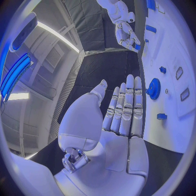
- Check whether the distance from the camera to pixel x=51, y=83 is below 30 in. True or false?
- false
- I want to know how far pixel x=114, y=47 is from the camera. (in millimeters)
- About 1024 mm.
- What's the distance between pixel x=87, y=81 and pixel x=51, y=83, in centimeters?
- Estimated: 150 cm.
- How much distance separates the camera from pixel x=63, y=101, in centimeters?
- Maybe 124 cm.
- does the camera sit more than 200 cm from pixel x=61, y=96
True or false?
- false
